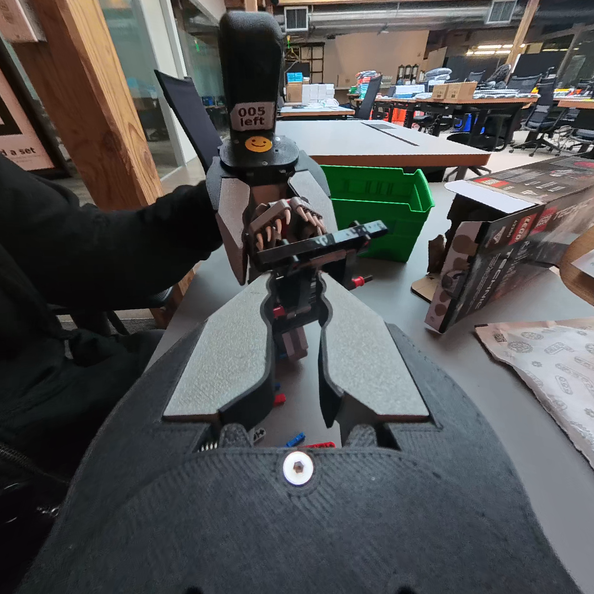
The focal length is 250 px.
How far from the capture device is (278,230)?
16.2 centimetres

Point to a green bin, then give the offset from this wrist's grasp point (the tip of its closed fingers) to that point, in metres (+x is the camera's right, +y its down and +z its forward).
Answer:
[376, 212], offset (0.121, -0.115, 0.227)

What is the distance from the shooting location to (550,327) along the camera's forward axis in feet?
0.968

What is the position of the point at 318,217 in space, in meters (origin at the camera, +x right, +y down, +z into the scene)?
(0.015, -0.057, 0.179)

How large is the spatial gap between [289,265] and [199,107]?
1.543 metres

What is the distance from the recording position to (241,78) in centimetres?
19.0

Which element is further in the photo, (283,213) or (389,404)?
(283,213)

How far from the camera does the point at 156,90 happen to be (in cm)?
361.2

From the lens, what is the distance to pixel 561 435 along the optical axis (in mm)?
213

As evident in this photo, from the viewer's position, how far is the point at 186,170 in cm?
403.5

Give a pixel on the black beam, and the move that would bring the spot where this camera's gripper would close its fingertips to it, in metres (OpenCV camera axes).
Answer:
(321, 244), offset (0.014, -0.015, -0.015)

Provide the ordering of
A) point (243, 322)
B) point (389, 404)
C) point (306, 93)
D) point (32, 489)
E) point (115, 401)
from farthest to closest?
point (306, 93) > point (115, 401) > point (32, 489) > point (243, 322) > point (389, 404)

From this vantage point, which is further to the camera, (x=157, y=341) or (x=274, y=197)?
(x=157, y=341)

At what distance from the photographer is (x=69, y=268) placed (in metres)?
0.319

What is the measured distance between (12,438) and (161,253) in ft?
0.758

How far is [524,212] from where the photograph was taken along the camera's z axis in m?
0.238

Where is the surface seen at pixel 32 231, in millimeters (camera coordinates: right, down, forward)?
(-303, -75, 286)

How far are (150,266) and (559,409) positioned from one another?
0.477m

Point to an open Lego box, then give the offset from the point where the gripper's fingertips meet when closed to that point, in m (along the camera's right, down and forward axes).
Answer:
(514,241), offset (0.229, -0.045, 0.110)

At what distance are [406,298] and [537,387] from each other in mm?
163
